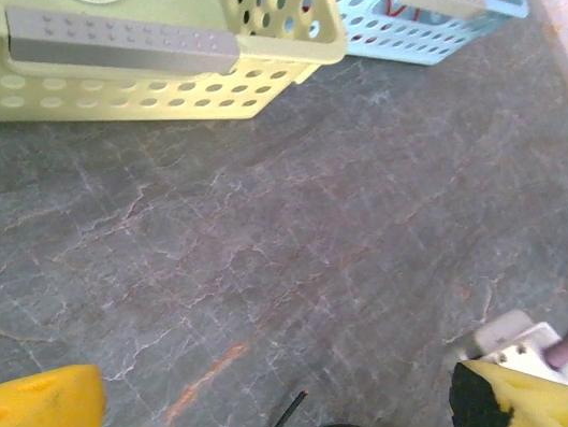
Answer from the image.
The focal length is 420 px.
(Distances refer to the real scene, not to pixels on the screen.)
pixel 248,278–pixel 389,0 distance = 8 inches
pixel 29,301–pixel 110,233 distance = 2 inches
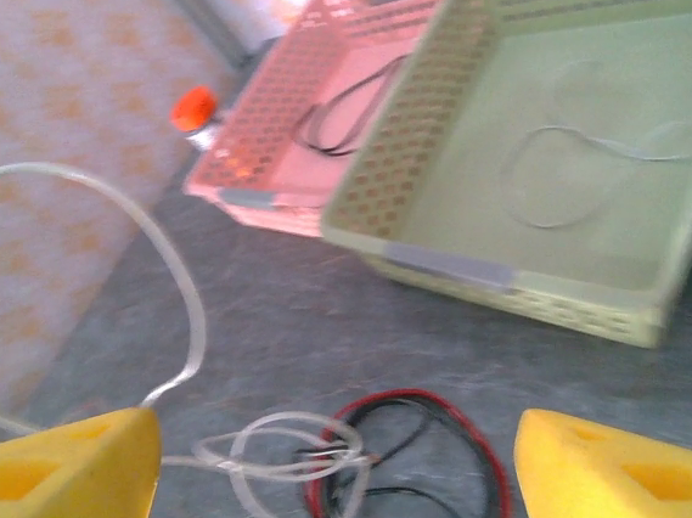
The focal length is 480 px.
pixel 500,45–pixel 122,508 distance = 19 inches
pixel 94,230–pixel 420,507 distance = 24 inches
